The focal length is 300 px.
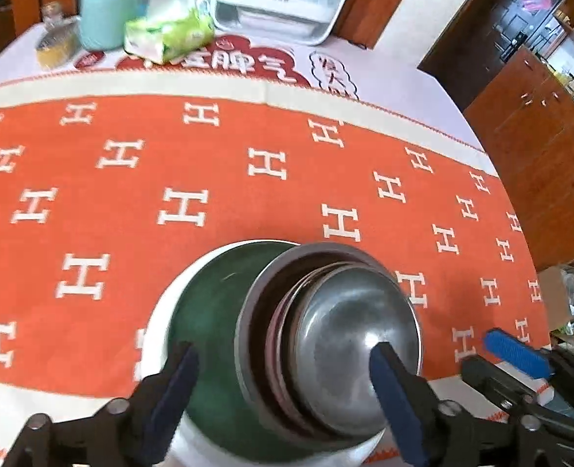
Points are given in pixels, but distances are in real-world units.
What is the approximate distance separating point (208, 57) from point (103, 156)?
0.275m

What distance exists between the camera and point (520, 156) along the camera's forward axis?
5.023ft

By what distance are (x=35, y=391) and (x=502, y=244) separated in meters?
0.687

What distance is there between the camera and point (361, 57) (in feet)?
2.081

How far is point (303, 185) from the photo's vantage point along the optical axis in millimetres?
355

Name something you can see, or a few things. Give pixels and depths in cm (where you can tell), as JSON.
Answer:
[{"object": "mint canister", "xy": [106, 16]}, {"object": "tissue pack", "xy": [168, 36], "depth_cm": 36.9}, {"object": "yellow tin", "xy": [55, 48]}]

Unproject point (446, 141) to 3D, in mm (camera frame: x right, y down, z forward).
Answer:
(331, -200, 548)

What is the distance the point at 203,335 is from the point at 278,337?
71mm

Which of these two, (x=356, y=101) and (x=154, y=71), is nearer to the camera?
(x=154, y=71)

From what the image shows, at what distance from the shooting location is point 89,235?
0.811ft

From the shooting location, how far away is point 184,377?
0.321ft

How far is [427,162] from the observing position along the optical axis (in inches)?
18.75

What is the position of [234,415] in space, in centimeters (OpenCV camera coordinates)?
(-3.8, 12.8, 18.3)

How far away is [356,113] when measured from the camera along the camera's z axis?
1.562ft

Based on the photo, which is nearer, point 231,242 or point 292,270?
point 292,270

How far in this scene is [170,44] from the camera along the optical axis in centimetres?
38.4

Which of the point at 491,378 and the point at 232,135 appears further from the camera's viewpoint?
the point at 232,135

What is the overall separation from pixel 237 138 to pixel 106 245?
7.93 inches
